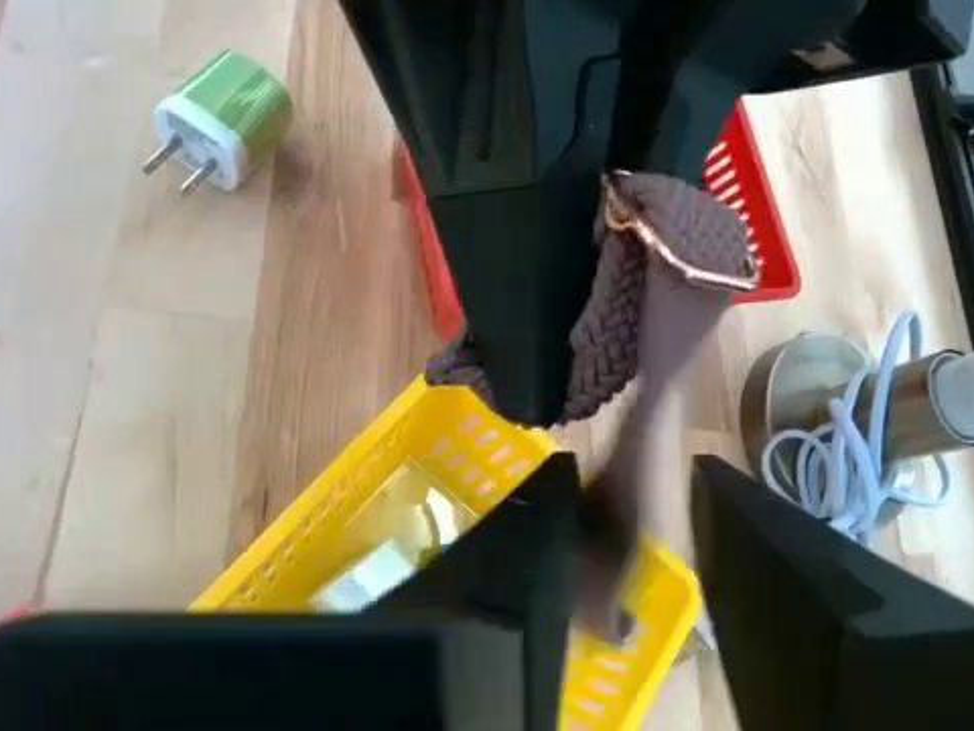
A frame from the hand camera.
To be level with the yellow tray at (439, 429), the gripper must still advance 4.0 inches.
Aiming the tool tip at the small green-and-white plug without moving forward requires 4.9 inches left and 2.2 inches up.
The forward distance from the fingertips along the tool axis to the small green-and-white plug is 5.2 inches.
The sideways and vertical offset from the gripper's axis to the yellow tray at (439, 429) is 2.2 inches left and 1.5 inches down.
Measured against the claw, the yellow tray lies left.
